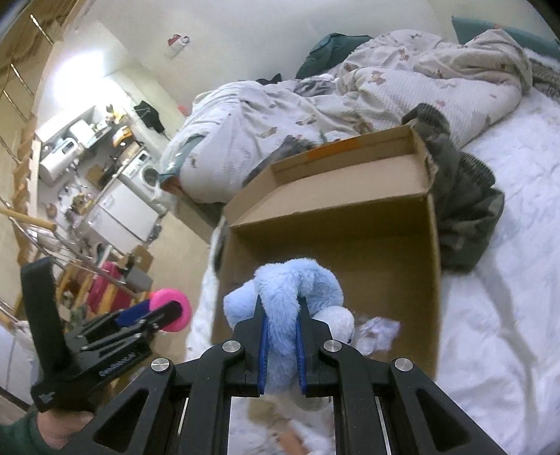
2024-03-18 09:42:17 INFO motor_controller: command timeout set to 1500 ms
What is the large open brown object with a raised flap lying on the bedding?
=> It is an open cardboard box.
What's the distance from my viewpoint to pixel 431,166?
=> ~7.5 inches
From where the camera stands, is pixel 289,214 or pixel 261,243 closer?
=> pixel 289,214
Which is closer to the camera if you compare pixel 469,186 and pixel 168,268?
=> pixel 469,186
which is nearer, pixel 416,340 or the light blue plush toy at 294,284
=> the light blue plush toy at 294,284
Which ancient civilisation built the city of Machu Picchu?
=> Machu Picchu was built by the Inca.
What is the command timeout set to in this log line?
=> The command timeout is set to 1500 ms.
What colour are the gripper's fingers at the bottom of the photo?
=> The gripper's fingers are black.
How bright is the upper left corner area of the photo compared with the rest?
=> Very bright, partly overexposed.
